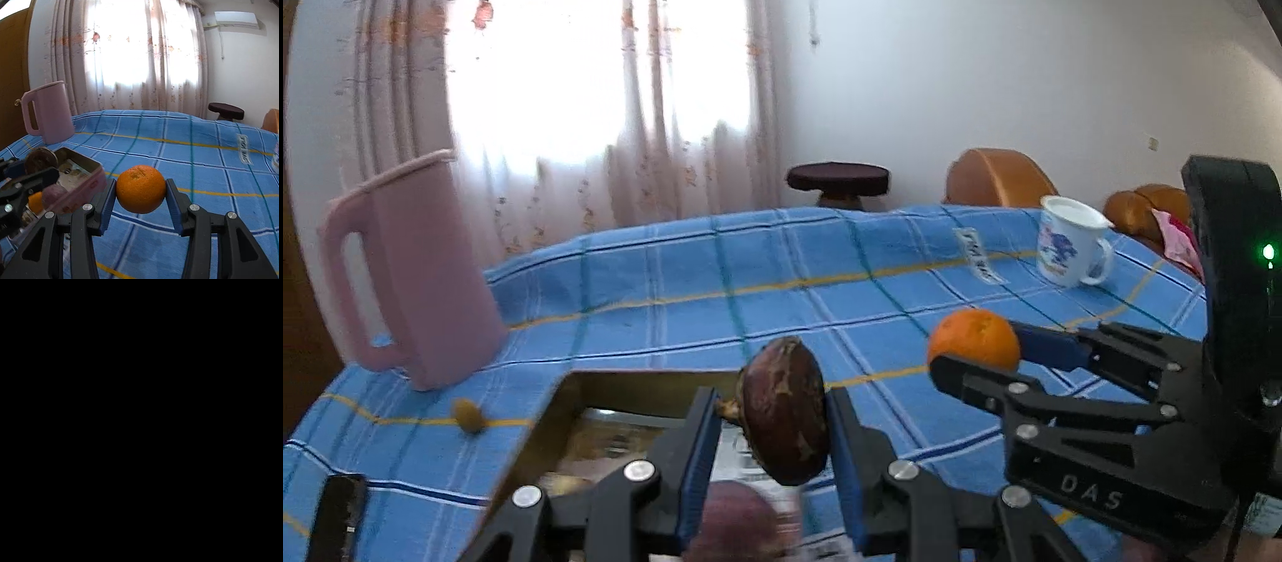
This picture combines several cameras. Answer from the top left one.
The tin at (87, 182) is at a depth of 17.4 centimetres.
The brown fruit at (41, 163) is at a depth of 10.3 centimetres.
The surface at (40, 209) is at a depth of 15.2 centimetres.
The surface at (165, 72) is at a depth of 140.2 centimetres.
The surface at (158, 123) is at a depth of 38.5 centimetres.
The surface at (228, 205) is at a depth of 15.4 centimetres.
